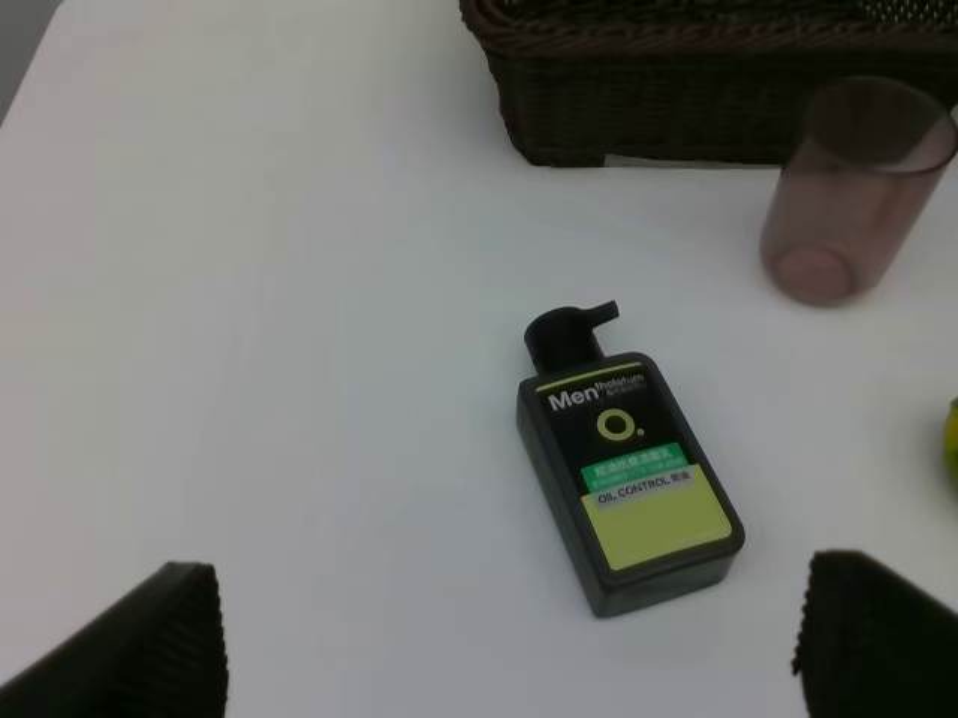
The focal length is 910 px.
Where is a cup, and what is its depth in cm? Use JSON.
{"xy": [852, 192], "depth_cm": 40.6}
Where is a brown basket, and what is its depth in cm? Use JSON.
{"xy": [704, 75], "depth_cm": 47.5}
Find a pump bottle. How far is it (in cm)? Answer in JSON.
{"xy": [627, 486], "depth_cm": 37.5}
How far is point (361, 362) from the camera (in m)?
0.460
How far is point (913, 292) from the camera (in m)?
0.492
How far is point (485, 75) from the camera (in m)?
0.605
